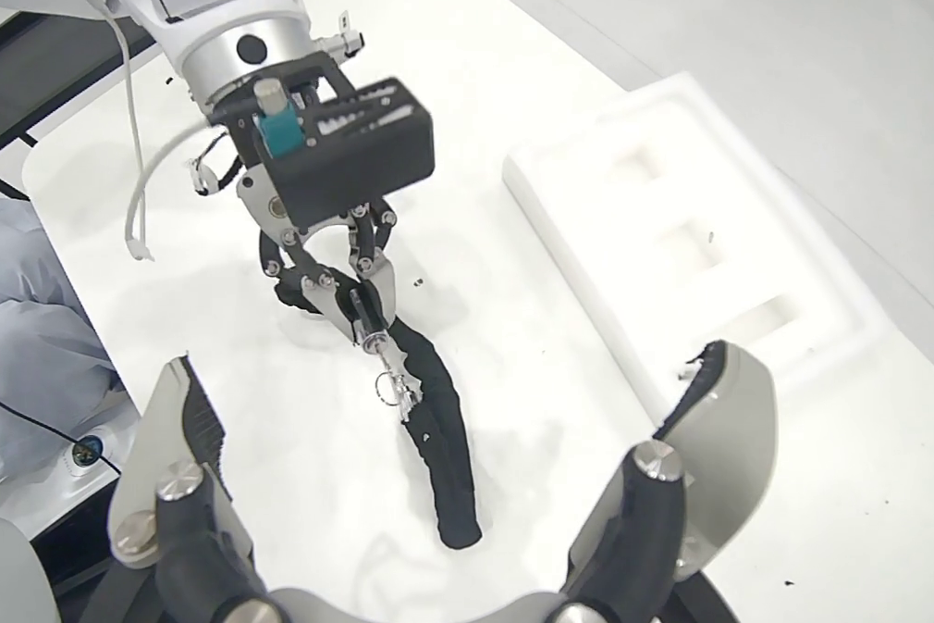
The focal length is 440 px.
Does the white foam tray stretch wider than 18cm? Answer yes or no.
Yes.
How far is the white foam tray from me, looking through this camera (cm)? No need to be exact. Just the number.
39
